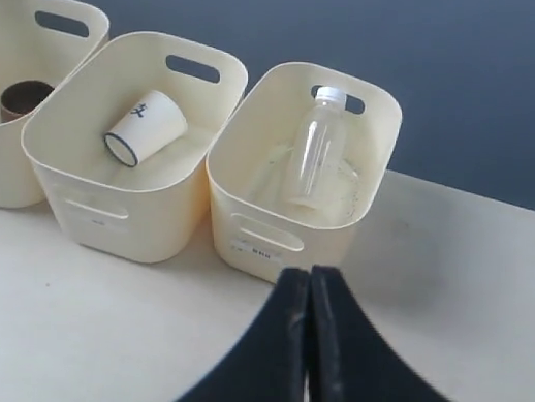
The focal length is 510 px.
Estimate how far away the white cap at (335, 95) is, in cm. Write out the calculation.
Real size ≈ 3.7 cm
Endpoints: (318, 91), (346, 98)
Size in the image = sqrt((346 - 318)^2 + (98 - 91)^2) = 29 px
Depth = focal length * real size / size in the image = 510 * 3.7 / 29 = 65.1 cm
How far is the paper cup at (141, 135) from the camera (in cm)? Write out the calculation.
Real size ≈ 10.1 cm
Endpoints: (118, 158), (175, 104)
Size in the image = sqrt((175 - 118)^2 + (158 - 104)^2) = 79 px
Depth = focal length * real size / size in the image = 510 * 10.1 / 79 = 65.2 cm
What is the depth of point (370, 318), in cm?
58.3
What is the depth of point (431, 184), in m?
0.743
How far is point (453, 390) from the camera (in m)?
0.540
